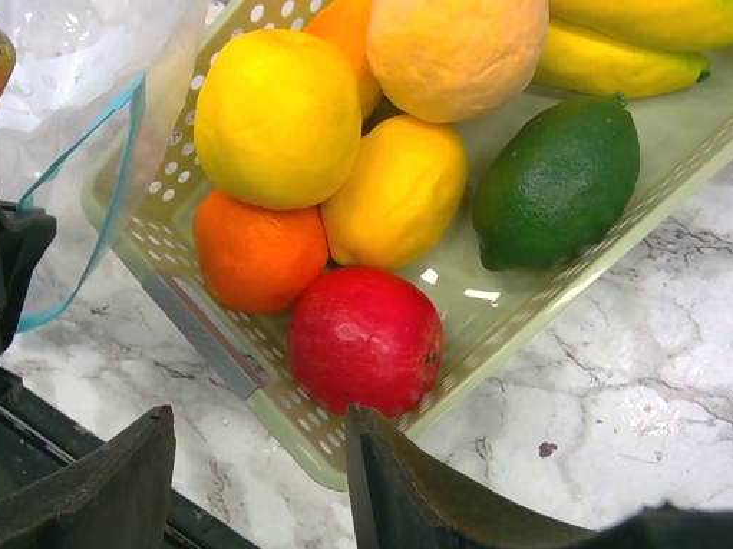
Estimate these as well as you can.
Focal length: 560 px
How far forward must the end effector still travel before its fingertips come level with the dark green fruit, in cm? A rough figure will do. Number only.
13

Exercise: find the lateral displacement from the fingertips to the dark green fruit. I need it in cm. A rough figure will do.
13 to the right

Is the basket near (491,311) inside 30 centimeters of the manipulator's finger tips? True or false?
True

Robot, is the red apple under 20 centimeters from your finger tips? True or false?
True

